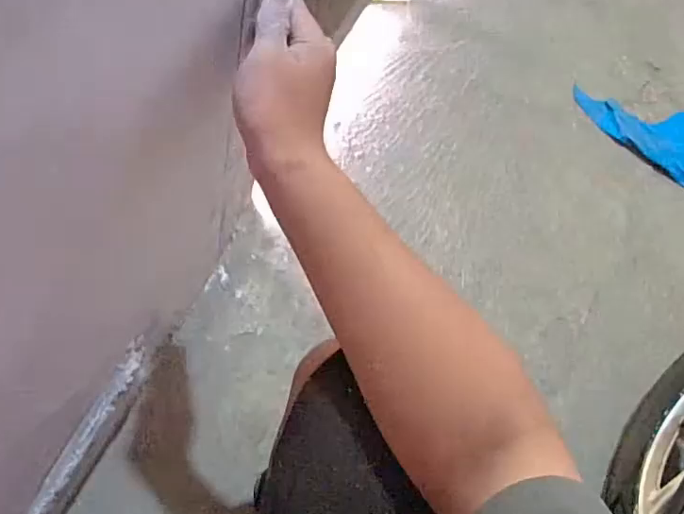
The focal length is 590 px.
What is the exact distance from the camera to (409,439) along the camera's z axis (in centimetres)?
32.7

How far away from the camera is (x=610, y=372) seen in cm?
91.9

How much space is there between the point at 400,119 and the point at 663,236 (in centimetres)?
58.7

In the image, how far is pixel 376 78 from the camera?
1.02m

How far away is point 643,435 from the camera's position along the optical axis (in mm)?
814

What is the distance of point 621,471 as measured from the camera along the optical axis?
2.687 ft

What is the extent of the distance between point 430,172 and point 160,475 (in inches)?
24.77

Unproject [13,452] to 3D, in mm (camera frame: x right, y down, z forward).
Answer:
(-311, 189, 473)

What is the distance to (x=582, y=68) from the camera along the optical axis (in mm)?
1176

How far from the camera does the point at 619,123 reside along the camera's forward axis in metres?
1.14

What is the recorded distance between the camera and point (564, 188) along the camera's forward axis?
1.03 metres

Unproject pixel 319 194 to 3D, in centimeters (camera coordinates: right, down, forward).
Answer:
(-1.3, -3.7, 34.7)

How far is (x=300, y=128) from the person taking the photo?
1.153ft

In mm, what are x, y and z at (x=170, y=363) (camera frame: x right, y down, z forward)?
(-234, 147, 769)

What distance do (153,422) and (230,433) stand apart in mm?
104
